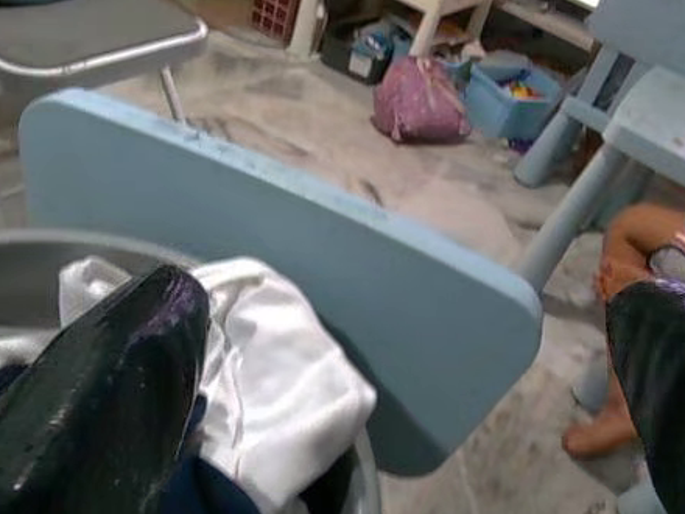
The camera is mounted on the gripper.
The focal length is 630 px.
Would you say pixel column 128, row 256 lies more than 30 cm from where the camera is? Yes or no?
Yes.
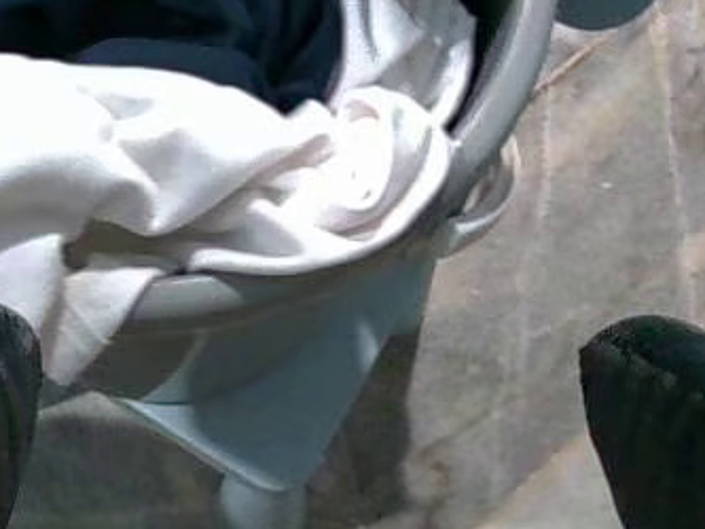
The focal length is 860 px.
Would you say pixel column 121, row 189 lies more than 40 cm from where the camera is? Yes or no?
No.
